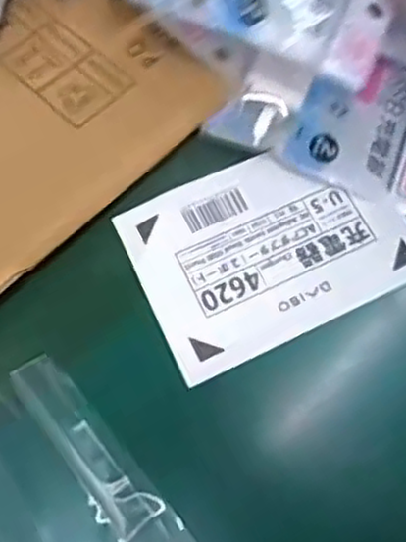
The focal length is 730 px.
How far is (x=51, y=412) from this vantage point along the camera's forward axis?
1.179 ft

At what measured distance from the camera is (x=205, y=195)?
40.6 centimetres

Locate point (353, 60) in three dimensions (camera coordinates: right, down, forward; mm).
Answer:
(77, -107, 363)

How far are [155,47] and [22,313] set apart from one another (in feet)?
0.570

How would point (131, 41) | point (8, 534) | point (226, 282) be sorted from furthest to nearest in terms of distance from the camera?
1. point (131, 41)
2. point (226, 282)
3. point (8, 534)

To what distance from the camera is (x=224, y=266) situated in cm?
39.4

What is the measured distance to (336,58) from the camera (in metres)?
0.359

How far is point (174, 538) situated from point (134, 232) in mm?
155

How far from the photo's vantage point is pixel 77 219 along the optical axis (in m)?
0.393

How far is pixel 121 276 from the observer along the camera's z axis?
41.2 centimetres

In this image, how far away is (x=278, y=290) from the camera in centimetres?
38.7

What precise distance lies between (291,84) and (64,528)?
0.824ft

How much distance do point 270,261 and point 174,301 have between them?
56mm

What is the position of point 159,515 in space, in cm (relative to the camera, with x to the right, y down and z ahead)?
(-2.0, 11.1, 34.4)

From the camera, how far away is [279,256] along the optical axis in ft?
1.295

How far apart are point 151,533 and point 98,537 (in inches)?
0.96

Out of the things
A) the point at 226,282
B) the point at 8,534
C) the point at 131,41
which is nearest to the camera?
the point at 8,534

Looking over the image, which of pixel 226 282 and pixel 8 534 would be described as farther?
pixel 226 282

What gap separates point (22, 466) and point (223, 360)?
108 millimetres

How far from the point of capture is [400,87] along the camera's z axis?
411 millimetres

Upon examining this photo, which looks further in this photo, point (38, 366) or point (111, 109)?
point (111, 109)

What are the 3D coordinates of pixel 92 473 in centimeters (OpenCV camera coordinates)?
(-5.1, 9.4, 35.0)
